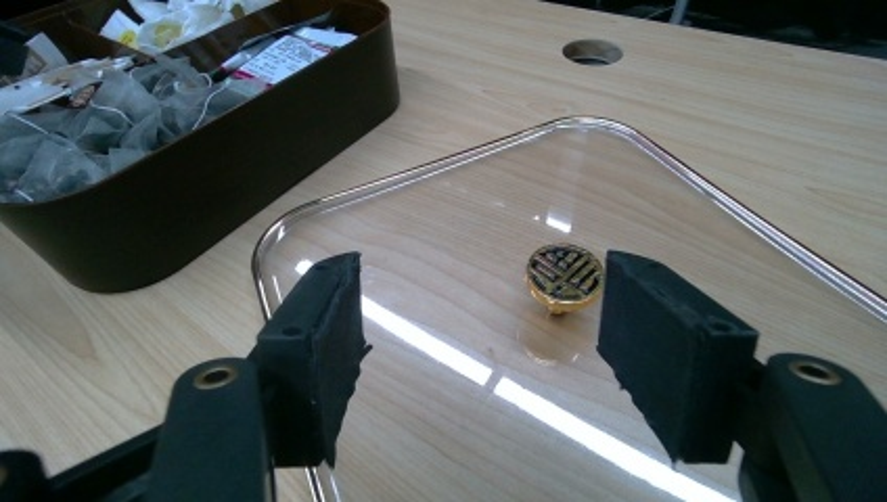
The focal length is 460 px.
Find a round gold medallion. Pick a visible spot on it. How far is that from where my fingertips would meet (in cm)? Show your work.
Where the fingertips would meet: at (478, 285), depth ≈ 11.2 cm
Round gold medallion: at (565, 270), depth ≈ 19.6 cm
Forward = object depth − fingertip depth = 19.6 − 11.2 = 8.4 cm
Right of the fingertips ≈ 4.5 cm
Down from the fingertips ≈ 0.0 cm
Straight-line distance = √(forward² + right² + down²) = √(8.4² + 4.5² + 0.0²) = 9.5 cm
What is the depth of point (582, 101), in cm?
33.6
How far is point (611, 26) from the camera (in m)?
0.42
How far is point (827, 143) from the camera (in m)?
0.29
